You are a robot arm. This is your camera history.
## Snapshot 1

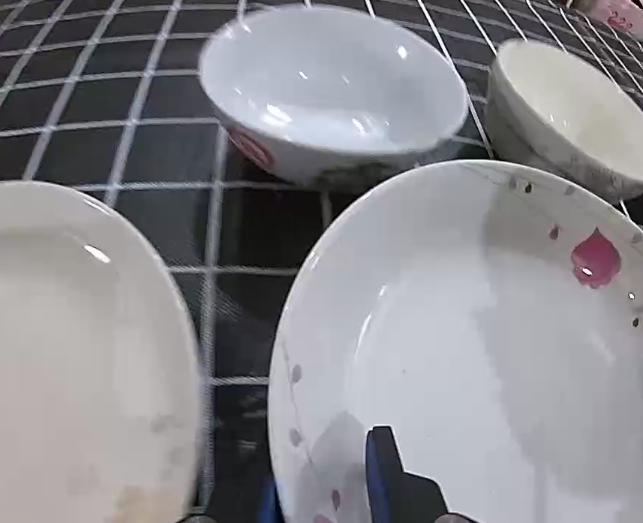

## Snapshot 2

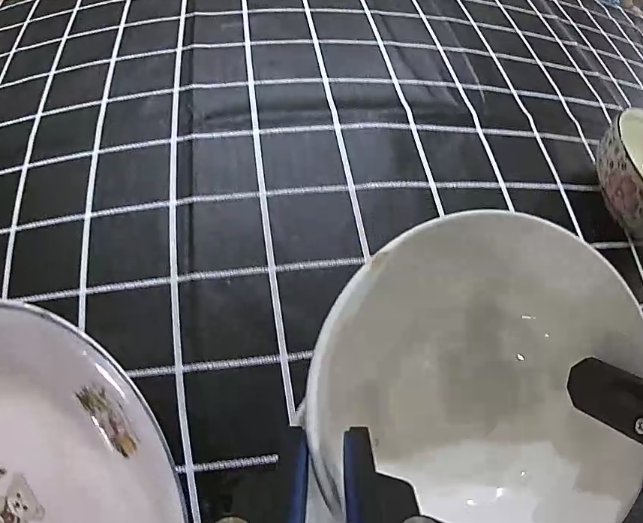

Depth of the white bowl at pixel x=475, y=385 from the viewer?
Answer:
165 mm
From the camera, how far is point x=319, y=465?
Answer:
109 mm
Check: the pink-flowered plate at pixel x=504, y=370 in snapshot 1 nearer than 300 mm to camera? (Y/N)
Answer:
Y
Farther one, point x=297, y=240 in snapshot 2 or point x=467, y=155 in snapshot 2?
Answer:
Point x=467, y=155 in snapshot 2
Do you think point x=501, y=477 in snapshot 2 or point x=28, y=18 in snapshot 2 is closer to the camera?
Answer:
Point x=501, y=477 in snapshot 2
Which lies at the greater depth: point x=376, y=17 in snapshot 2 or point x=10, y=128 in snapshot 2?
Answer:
Point x=376, y=17 in snapshot 2
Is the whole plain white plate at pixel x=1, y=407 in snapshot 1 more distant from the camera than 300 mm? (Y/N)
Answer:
N
